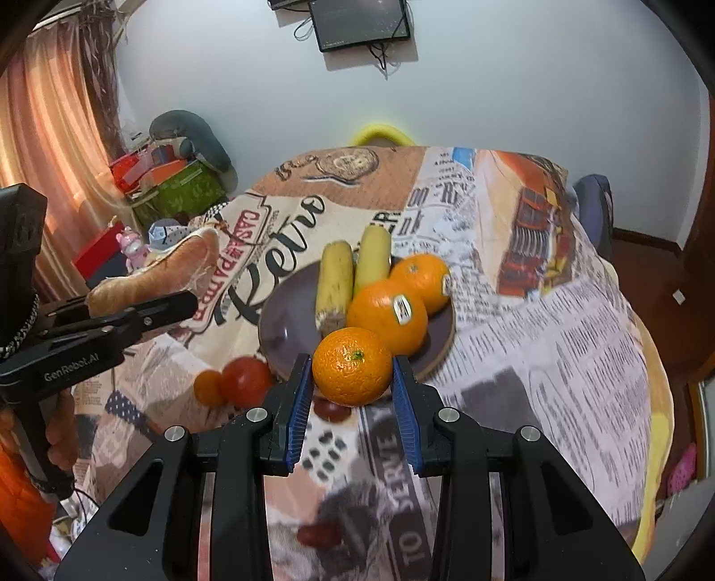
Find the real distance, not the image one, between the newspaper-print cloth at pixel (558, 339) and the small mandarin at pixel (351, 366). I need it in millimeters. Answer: 233 mm
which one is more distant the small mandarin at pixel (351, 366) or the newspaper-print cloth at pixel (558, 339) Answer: the newspaper-print cloth
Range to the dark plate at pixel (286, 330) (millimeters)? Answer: 277 mm
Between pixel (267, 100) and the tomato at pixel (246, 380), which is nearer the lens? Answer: the tomato at pixel (246, 380)
